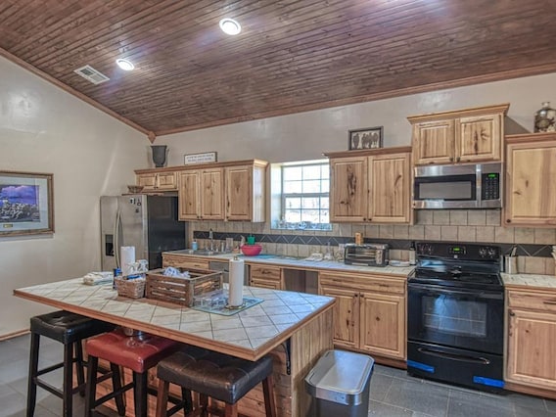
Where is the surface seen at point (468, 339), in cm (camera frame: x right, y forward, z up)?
(161, 294, -111)

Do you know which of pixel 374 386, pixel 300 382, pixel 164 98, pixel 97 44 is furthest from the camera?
pixel 164 98

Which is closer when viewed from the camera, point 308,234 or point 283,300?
point 283,300

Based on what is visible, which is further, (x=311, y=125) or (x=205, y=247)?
(x=205, y=247)

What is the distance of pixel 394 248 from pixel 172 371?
9.20ft

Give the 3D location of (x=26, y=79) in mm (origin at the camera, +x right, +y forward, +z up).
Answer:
(-3131, 4396, 1606)

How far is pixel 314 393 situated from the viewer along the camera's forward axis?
1861 millimetres

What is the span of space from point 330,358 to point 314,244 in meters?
2.30

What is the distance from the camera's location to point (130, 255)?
8.58 feet

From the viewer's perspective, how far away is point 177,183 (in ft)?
17.3

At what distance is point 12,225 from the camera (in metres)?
4.26

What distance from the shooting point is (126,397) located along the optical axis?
2.57 meters

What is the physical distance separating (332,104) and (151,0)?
2.18 m

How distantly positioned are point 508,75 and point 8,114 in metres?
5.51

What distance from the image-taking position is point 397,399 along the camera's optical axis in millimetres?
2796

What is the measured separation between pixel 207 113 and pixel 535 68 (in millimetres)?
3836

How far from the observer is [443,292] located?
3.01 m

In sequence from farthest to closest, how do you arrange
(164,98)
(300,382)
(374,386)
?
(164,98), (374,386), (300,382)

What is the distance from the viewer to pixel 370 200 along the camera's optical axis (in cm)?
373

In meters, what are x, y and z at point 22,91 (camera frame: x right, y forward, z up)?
(-3.16, 4.36, 1.45)

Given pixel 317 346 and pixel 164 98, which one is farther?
pixel 164 98

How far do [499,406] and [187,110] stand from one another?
480 centimetres

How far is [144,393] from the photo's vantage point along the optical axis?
200 cm
